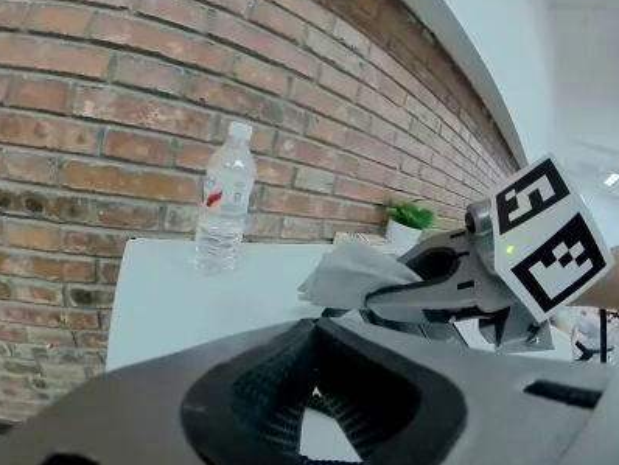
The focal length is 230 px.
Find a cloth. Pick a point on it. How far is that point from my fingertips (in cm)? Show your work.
Where the fingertips would meet: pixel (326, 313), depth ≈ 11.0 cm
Cloth: pixel (355, 269), depth ≈ 20.8 cm
Forward = object depth − fingertip depth = 20.8 − 11.0 = 9.8 cm
Right of the fingertips ≈ 3.3 cm
Down from the fingertips ≈ 0.5 cm
Straight-line distance = √(forward² + right² + down²) = √(9.8² + 3.3² + 0.5²) = 10.4 cm
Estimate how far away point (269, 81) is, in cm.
41.6
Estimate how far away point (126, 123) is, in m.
0.308
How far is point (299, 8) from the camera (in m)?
0.394
